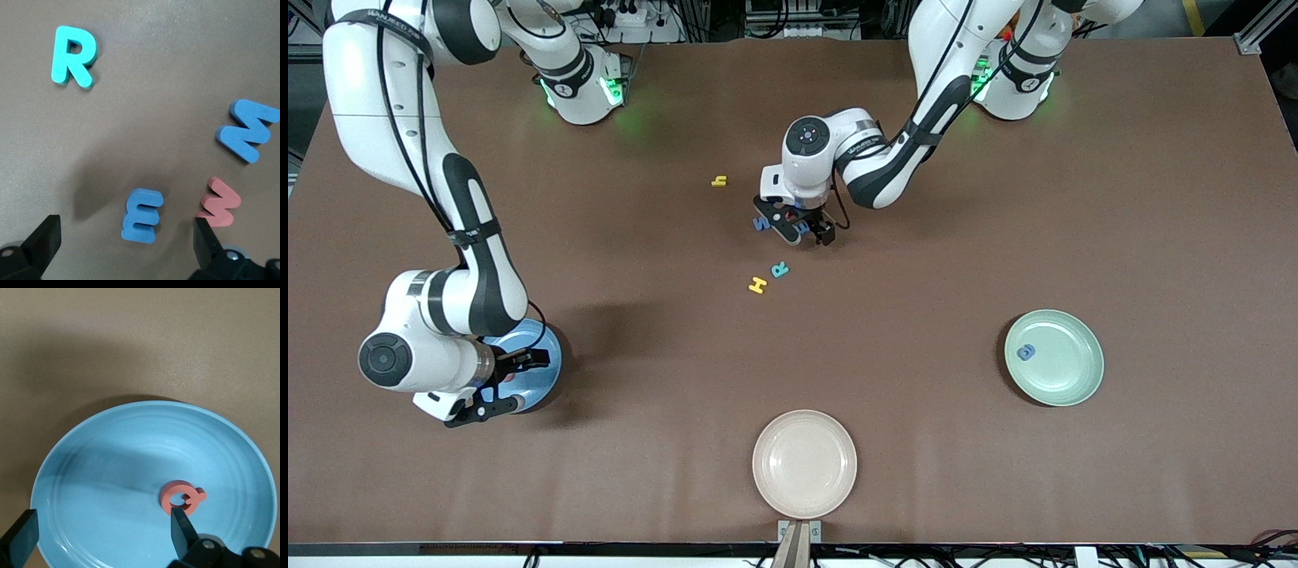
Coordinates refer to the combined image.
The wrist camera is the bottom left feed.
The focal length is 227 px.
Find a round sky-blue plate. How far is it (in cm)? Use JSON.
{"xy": [107, 463], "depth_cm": 19.0}
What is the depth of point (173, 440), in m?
0.184
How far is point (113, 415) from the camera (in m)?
0.165
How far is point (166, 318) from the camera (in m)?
0.166
